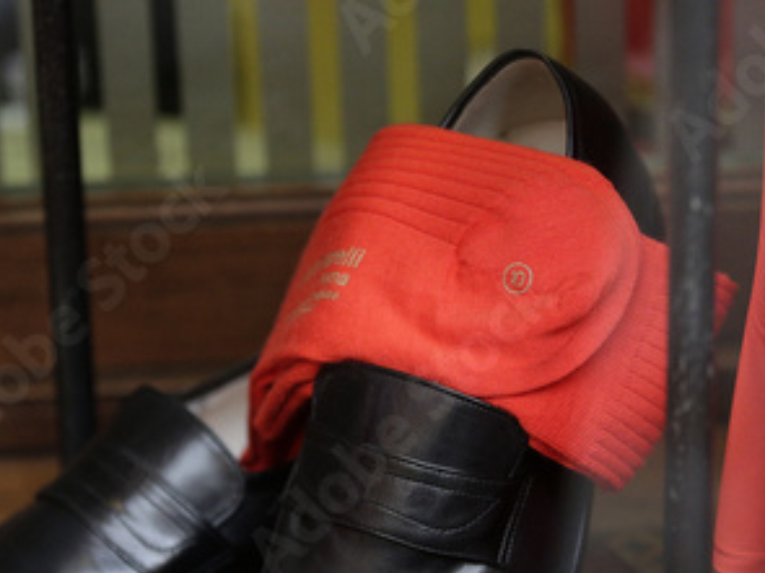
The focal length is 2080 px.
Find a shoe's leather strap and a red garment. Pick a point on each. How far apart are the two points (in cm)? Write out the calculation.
Shoe's leather strap: at (405, 501), depth ≈ 67.4 cm
Red garment: at (478, 296), depth ≈ 69.4 cm
Gap in the image plane ≈ 7.2 cm
Depth gap = 69.4 − 67.4 = 2.0 cm
Distance = √(gap in the image plane² + depth gap²) = √(7.2² + 2.0²) = 7.5 cm
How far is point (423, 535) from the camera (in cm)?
67.4
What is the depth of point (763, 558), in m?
0.69
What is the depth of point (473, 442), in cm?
67.6
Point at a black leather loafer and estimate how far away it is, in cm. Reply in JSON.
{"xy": [413, 550], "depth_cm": 67.9}
